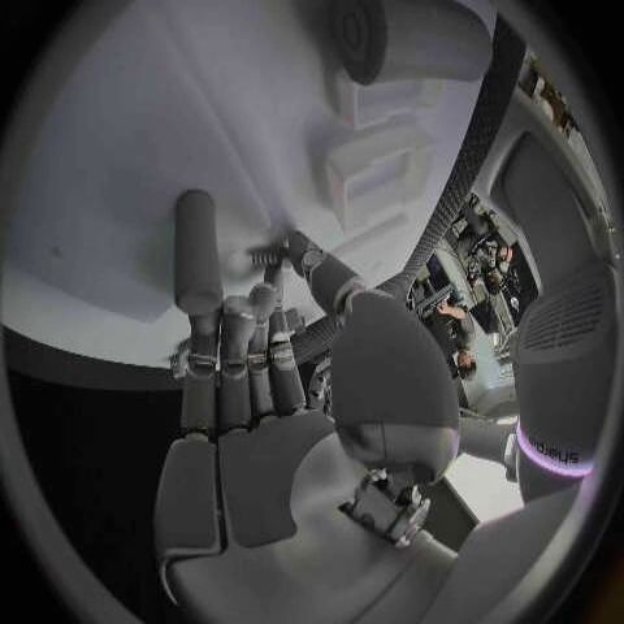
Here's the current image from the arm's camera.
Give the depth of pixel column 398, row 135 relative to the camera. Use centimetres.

7.3 centimetres

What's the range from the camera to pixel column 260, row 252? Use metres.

0.117 metres

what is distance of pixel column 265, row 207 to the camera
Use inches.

3.6 inches

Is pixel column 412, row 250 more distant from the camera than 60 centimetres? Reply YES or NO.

NO

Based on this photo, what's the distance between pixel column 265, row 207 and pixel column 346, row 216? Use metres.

0.047 metres

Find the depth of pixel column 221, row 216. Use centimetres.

7.1 centimetres

